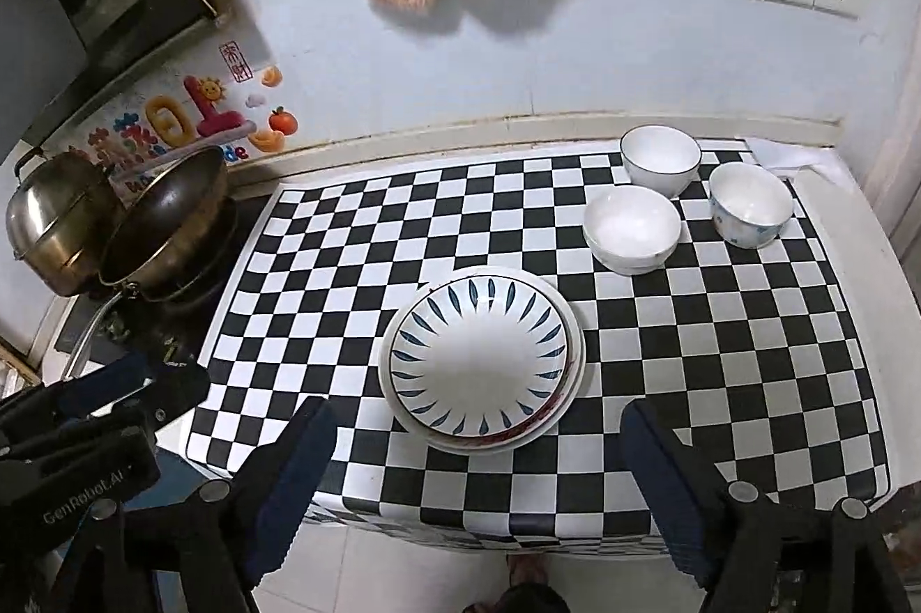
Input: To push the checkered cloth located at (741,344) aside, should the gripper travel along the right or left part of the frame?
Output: right
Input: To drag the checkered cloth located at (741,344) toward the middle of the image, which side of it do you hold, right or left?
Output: left
